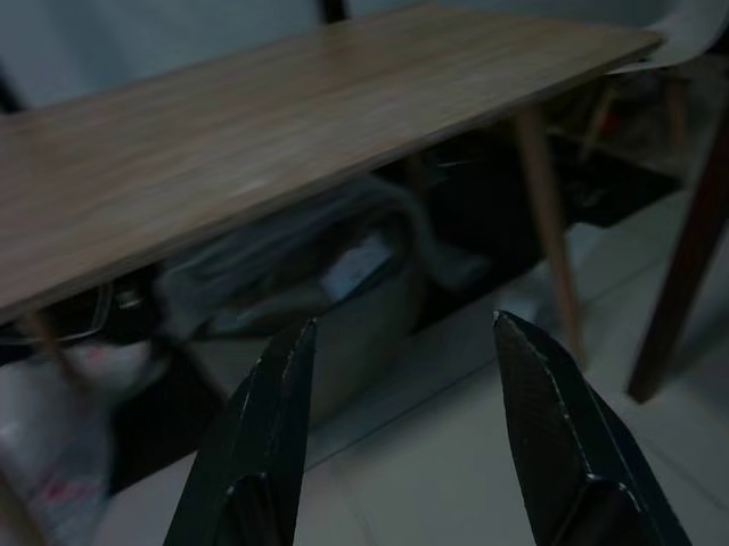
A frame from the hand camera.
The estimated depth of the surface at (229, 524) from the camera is 64 mm.
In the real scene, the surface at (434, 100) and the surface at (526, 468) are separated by 492 mm, point to point.
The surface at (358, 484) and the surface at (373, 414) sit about 145 mm from each other.
